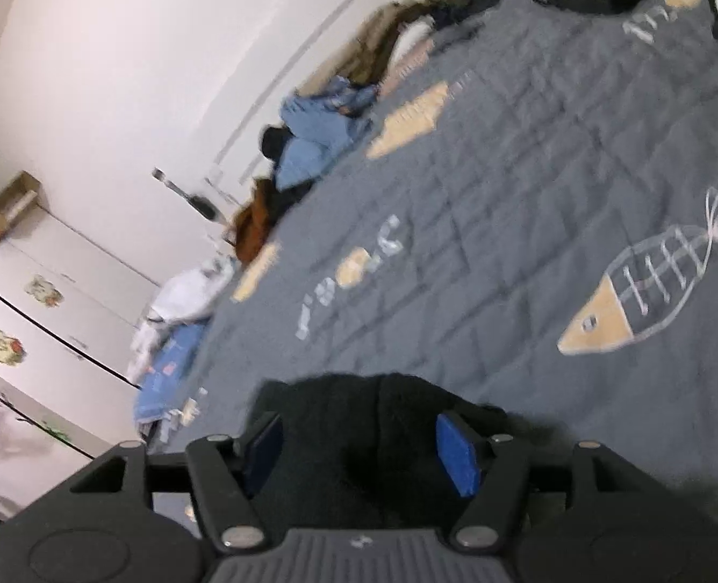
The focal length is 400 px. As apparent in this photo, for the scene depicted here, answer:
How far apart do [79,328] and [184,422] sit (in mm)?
1760

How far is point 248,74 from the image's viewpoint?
5.005 ft

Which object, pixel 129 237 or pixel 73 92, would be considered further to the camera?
pixel 129 237

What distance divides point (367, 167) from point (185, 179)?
162.4 centimetres

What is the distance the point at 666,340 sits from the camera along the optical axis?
0.494 ft

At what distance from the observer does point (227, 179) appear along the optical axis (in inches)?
76.17

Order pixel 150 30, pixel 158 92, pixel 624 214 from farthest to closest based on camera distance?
pixel 158 92
pixel 150 30
pixel 624 214

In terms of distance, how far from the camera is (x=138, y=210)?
7.061 ft

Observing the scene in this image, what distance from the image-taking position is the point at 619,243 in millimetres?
205

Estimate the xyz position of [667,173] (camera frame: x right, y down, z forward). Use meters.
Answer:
(0.197, -0.081, 0.193)

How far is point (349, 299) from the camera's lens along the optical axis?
0.47 m

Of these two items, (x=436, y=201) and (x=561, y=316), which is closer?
(x=561, y=316)

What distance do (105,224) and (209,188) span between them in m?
0.87

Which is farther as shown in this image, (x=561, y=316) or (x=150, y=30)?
(x=150, y=30)

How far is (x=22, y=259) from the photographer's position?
1.84 m

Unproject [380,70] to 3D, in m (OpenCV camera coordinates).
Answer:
(0.072, -0.759, 1.216)

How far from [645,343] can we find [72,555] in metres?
0.22

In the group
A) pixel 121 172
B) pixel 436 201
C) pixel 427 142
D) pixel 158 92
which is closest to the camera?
pixel 436 201

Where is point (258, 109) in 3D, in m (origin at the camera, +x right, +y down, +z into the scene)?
(-0.451, -0.828, 1.637)

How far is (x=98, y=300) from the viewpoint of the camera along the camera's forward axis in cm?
214.9

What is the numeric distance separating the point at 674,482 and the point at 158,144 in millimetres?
2273

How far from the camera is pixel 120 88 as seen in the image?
1600mm

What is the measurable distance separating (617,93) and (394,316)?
302mm
